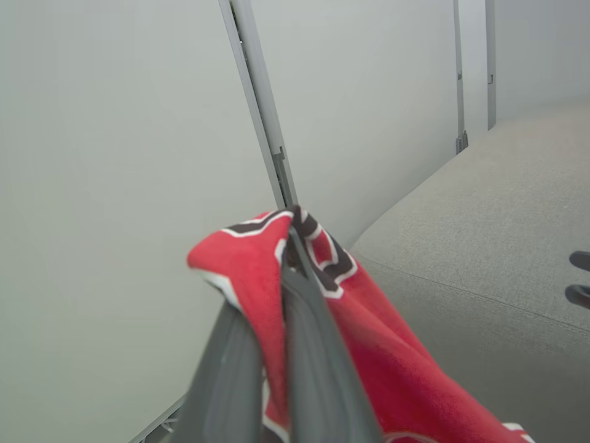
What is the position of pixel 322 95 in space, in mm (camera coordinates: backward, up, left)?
(-818, 348, -76)

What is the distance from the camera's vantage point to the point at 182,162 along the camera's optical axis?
1.953ft

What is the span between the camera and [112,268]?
54.2cm

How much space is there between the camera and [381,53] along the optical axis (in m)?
0.955

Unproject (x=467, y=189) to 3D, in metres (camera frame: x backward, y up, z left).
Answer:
(-0.608, 0.064, -0.344)

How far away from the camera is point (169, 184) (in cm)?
58.6

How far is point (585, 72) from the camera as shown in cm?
103.7

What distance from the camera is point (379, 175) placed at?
1.076 meters

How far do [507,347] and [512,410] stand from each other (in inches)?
3.93

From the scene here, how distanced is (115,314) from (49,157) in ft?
1.006

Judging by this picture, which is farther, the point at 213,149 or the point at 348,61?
the point at 348,61

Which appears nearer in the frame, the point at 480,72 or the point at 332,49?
the point at 332,49

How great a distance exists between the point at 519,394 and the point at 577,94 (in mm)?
1240

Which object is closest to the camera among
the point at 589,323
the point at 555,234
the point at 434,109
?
the point at 589,323

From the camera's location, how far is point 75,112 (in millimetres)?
459

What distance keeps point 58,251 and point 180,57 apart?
41.4 centimetres

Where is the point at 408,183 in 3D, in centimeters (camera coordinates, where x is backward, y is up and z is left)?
(-122.3, 15.6, -45.6)

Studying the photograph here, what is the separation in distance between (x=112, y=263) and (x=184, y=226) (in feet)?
0.490

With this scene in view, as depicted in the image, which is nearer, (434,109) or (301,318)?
(301,318)

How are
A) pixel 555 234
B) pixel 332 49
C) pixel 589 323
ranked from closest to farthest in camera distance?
pixel 589 323 → pixel 555 234 → pixel 332 49

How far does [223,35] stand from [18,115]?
0.399 meters

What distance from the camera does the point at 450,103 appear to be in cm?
134.2

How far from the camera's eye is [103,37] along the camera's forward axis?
463mm
